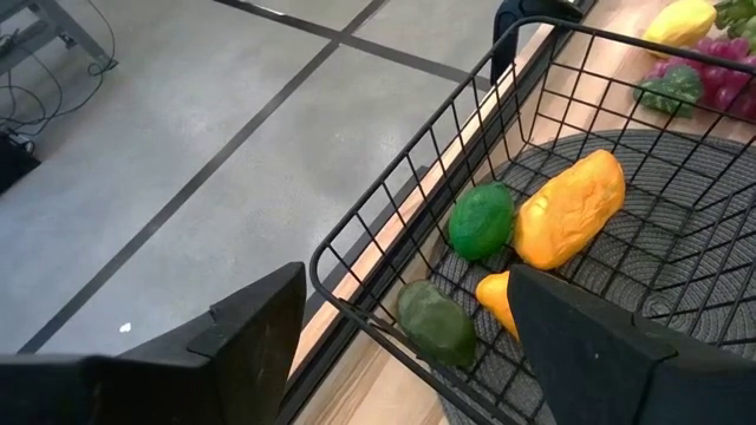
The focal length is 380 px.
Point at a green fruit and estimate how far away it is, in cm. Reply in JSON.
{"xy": [484, 210], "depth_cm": 31.6}
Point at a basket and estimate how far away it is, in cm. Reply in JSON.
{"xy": [665, 263], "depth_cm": 31.2}
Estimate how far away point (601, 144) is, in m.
0.379
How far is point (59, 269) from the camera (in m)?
1.634
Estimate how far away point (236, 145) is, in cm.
177.6
